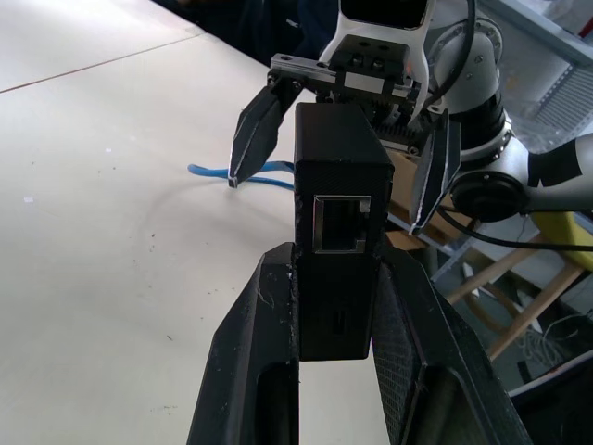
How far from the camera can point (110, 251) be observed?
24.3 cm

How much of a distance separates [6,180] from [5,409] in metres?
0.156

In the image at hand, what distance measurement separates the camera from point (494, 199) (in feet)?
1.071

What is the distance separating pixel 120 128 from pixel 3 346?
0.226 meters

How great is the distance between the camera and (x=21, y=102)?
30.8 cm

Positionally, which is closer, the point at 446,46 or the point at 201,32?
the point at 446,46

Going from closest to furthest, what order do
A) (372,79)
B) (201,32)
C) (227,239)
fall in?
(372,79)
(227,239)
(201,32)

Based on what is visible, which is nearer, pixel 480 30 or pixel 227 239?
pixel 480 30

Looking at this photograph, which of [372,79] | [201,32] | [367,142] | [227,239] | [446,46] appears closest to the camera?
[367,142]

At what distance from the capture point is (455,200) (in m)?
0.343

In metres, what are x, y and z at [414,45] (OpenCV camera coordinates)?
(0.056, -0.085, 0.171)

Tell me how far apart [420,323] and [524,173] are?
0.315 m

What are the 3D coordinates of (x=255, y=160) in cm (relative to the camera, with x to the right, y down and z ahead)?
(-1.9, -2.9, 16.7)

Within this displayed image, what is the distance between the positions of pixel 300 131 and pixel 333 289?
0.041m

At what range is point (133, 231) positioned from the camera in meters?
0.265

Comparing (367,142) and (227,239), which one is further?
(227,239)

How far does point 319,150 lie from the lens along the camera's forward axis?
0.274 feet

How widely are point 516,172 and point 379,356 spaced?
0.296 metres

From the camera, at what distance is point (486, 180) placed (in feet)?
1.034

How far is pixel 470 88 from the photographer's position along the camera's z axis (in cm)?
26.2

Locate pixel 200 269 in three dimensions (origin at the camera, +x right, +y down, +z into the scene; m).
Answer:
(-0.070, 0.033, 0.268)

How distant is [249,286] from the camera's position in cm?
7.9

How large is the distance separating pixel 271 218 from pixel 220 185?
5.7 centimetres
